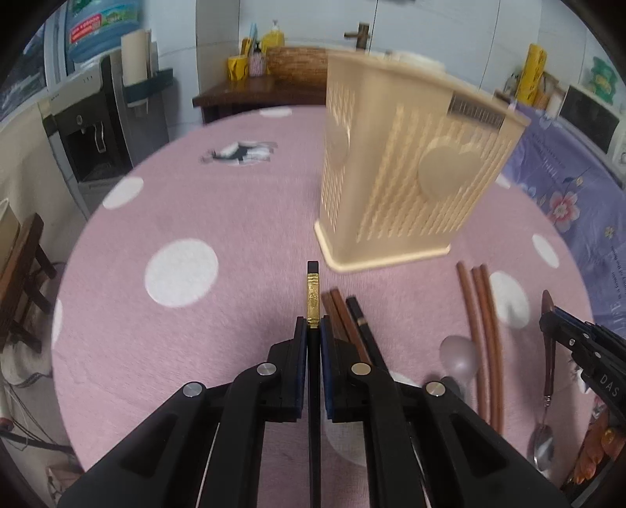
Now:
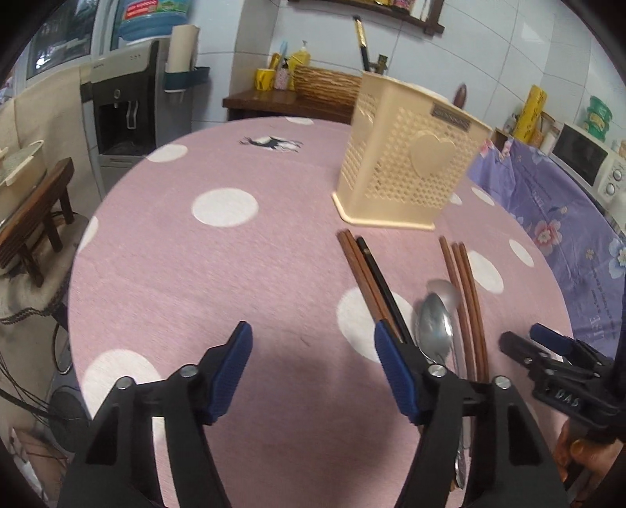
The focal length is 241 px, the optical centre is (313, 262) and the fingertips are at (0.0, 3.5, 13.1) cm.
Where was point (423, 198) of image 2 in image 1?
[438, 222]
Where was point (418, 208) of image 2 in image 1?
[429, 235]
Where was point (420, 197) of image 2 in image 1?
[433, 223]
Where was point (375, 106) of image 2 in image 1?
[353, 107]
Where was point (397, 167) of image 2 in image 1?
[399, 196]
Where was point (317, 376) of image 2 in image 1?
[304, 490]
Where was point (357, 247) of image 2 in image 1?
[349, 314]
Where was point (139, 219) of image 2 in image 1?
[96, 301]
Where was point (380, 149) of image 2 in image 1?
[369, 177]
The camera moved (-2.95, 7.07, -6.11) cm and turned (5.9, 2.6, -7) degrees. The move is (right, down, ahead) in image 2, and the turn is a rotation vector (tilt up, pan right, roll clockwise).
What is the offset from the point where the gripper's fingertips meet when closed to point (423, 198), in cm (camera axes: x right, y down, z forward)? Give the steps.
Match in image 1: (438, 222)
Lens distortion: too large to triangulate
Estimated depth ≈ 24.2 cm
Right of the camera ≈ 12.3 cm
Down from the camera ≈ -7.2 cm
Offset = (right, down, depth) - fingertips = (12.3, -7.2, 24.2) - (0.0, 3.5, 13.1) = (12.3, -10.7, 11.1) cm
Would the fingertips close on that exact spot? no
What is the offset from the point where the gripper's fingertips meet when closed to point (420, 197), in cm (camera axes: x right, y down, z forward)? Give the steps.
Match in image 1: (433, 223)
Lens distortion: too large to triangulate
Estimated depth ≈ 24.4 cm
Right of the camera ≈ 12.0 cm
Down from the camera ≈ -7.3 cm
Offset = (right, down, depth) - fingertips = (12.0, -7.3, 24.4) - (0.0, 3.5, 13.1) = (12.0, -10.8, 11.3) cm
Would the fingertips close on that exact spot? no
